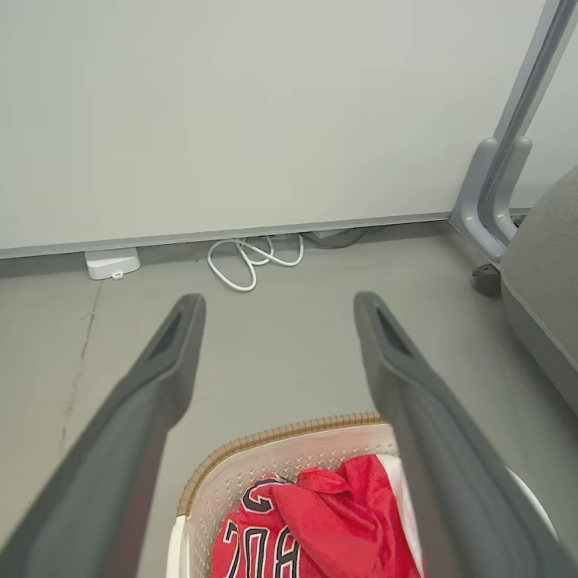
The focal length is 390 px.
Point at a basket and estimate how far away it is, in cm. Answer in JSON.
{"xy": [285, 450], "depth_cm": 38.4}
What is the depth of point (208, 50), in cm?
53.0
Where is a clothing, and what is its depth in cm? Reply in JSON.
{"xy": [310, 528], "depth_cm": 33.0}
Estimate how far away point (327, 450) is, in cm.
40.3
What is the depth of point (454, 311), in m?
0.724
